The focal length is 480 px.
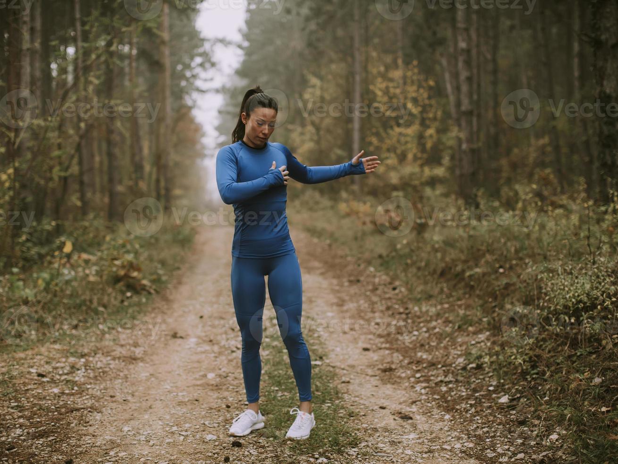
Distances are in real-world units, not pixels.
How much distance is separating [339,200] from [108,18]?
42.1 ft

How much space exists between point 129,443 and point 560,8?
20.9m

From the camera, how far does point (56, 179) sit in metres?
9.70

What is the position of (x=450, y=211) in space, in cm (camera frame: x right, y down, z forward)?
(321, -47, 1087)

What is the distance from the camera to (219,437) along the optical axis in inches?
155

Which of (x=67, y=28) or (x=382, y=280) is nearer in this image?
(x=382, y=280)

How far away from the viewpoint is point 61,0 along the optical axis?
48.4 ft

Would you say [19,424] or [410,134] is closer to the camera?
[19,424]

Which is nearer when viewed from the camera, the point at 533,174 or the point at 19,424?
the point at 19,424

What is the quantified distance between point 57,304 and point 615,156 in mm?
8153

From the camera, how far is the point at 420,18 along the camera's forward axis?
22.0 metres

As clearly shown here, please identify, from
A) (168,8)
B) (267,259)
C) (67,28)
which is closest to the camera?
(267,259)

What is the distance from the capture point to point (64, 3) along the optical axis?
15.1 m

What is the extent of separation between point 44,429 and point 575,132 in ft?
68.6

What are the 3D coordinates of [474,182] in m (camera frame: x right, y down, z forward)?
(4.35, -1.29, 12.61)

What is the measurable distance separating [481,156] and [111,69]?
45.1ft

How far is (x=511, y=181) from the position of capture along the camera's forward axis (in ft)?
60.9

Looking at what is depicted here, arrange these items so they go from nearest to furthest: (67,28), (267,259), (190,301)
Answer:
(267,259)
(190,301)
(67,28)

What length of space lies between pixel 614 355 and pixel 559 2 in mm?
14538

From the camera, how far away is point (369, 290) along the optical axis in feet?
29.7

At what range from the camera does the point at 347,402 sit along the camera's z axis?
15.7ft

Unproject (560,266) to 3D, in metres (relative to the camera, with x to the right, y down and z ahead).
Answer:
(2.93, 0.41, 5.60)

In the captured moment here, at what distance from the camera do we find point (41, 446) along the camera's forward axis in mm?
3621
